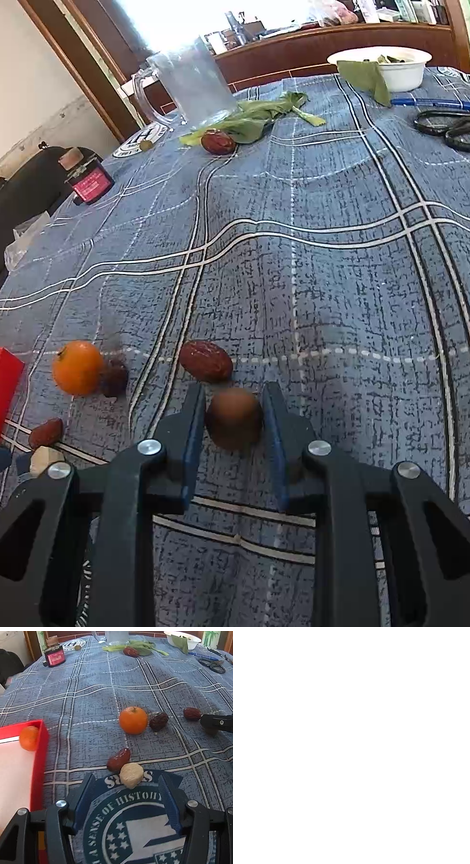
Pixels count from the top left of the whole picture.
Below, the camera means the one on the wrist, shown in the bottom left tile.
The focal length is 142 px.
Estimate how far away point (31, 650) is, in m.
0.959
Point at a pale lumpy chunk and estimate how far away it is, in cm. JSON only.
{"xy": [131, 775], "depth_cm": 13.1}
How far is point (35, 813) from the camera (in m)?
0.065
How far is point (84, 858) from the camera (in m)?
0.089
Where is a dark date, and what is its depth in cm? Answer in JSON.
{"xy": [159, 721], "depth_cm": 17.2}
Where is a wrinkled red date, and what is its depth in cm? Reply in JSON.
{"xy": [118, 759], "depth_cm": 14.4}
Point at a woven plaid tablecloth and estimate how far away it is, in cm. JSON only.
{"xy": [94, 694], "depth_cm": 23.1}
